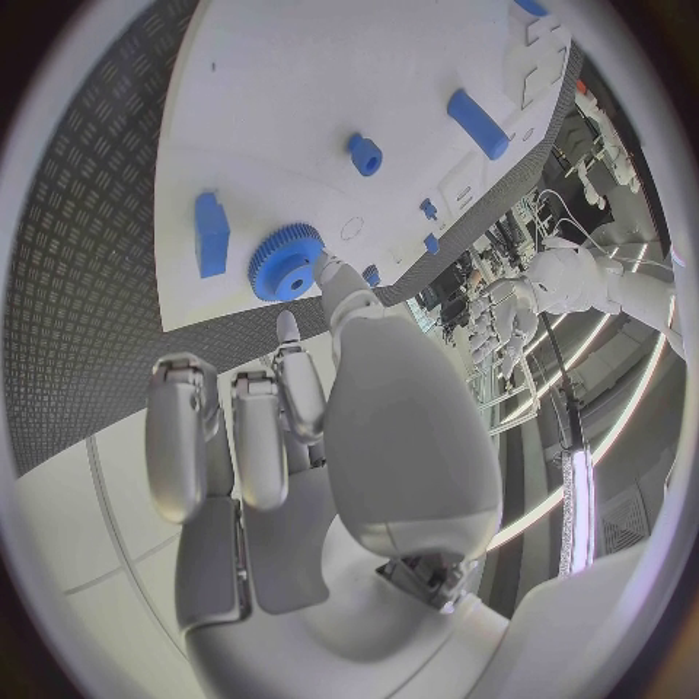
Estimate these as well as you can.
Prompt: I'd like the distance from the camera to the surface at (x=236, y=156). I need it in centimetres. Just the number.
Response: 6.3

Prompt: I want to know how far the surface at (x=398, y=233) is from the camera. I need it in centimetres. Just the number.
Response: 22.7

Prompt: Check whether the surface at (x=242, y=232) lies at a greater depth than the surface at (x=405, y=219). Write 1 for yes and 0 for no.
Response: 0

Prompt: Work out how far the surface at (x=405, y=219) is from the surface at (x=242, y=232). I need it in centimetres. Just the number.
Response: 18.2

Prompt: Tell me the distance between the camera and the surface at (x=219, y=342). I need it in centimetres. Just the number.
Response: 20.1

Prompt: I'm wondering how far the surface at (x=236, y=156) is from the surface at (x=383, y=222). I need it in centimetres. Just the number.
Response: 15.6

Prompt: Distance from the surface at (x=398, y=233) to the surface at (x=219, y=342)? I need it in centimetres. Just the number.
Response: 24.2

